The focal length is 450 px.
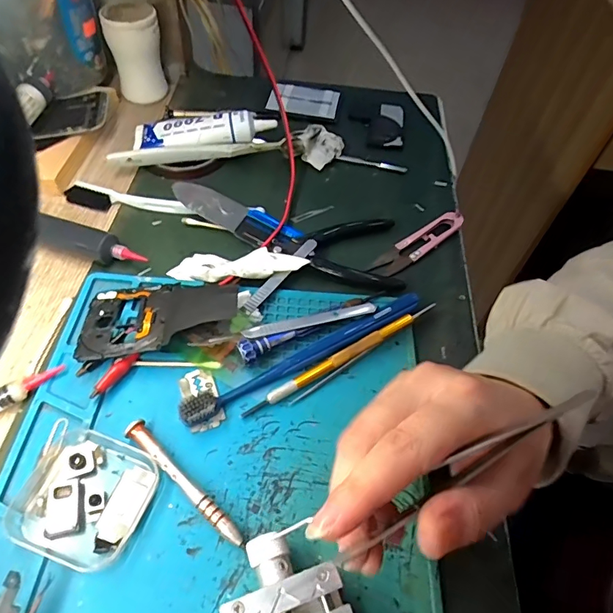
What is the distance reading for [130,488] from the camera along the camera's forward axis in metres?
0.26

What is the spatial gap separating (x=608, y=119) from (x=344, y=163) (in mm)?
573

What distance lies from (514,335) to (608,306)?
67 millimetres

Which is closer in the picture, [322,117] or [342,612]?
[342,612]

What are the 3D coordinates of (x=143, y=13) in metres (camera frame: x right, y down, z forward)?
(-0.163, -0.292, 0.450)

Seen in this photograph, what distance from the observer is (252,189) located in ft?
1.38

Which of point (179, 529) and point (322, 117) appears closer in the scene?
point (179, 529)

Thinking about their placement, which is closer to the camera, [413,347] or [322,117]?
[413,347]

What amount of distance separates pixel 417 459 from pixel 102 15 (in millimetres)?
493

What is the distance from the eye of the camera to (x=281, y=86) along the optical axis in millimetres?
525

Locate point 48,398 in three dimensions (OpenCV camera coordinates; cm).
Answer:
(-16.3, 5.8, 28.5)

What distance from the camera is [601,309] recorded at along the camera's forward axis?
0.983ft

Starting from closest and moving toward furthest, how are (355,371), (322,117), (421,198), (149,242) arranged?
(355,371)
(149,242)
(421,198)
(322,117)

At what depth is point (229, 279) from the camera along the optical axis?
1.120 ft

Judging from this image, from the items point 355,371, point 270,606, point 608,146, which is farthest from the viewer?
point 608,146

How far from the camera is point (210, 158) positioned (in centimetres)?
42.4

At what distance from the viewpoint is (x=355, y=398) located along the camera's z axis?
0.992 feet

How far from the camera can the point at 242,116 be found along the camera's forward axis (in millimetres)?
420

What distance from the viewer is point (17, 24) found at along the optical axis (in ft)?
1.33

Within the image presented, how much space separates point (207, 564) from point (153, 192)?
303mm

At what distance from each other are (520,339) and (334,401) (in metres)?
0.13

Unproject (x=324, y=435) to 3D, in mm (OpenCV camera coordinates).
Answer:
(11, 82, 285)
